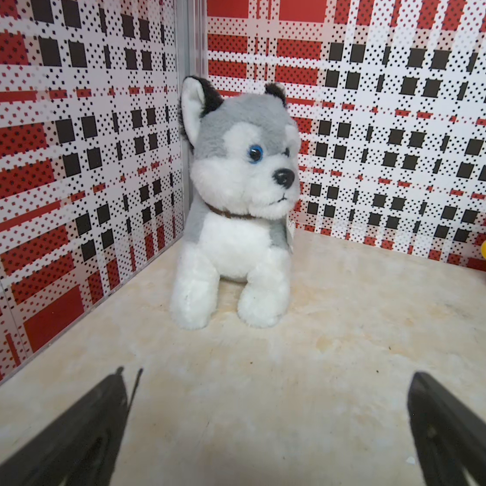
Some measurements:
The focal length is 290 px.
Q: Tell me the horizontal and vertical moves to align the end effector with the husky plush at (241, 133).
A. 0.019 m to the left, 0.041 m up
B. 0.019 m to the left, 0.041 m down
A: A
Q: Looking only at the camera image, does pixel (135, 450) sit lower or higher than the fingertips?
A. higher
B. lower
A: B
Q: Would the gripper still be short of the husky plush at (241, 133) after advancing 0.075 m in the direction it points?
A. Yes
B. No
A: A
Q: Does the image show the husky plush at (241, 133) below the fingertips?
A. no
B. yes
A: A
